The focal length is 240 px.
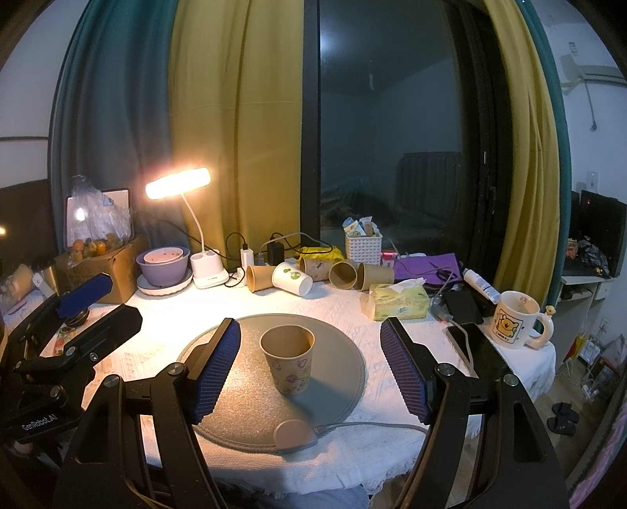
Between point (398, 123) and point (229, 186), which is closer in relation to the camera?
point (229, 186)

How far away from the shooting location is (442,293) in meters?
0.510

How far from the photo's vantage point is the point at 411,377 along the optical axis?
7.5 centimetres

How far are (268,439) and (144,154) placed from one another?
0.761m

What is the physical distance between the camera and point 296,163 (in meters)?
0.625

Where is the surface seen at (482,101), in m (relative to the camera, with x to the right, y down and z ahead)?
(0.789, -0.714, 0.723)

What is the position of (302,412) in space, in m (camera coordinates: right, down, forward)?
(-0.010, 0.206, 0.269)

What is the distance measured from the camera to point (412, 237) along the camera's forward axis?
968 mm

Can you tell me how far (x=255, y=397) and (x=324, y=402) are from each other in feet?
0.317

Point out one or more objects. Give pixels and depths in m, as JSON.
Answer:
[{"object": "round mat", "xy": [341, 376], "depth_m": 0.334}, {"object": "paper cup", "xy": [288, 362], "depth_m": 0.267}]

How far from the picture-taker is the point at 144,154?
21.75 inches

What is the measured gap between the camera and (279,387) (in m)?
0.297

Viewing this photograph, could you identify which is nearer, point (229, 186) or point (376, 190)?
point (229, 186)

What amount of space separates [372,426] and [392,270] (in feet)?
1.335

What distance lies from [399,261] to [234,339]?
63.3cm

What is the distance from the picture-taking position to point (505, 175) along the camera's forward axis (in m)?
0.765

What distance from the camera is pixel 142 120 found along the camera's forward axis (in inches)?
19.53

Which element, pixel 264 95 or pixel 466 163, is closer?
pixel 264 95
